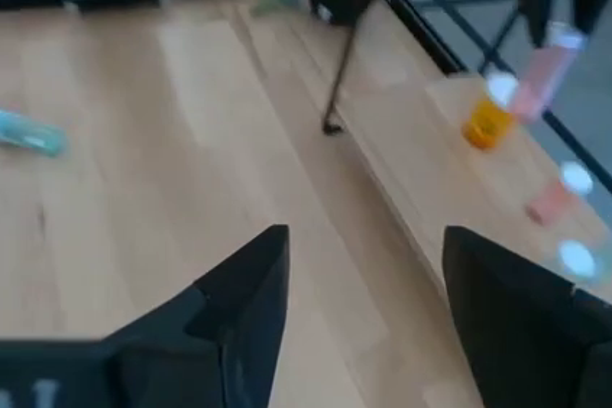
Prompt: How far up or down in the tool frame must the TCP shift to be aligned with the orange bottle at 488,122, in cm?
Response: The up/down move of the end effector in its own frame that lines it up with the orange bottle at 488,122 is 5.7 centimetres down.

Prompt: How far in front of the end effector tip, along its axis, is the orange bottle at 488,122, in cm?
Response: The axial distance from the jaws to the orange bottle at 488,122 is 35.1 centimetres.

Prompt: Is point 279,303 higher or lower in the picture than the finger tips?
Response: In the picture, point 279,303 appears lower than the finger tips.

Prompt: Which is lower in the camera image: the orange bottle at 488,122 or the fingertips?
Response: The fingertips are lower in the camera image.

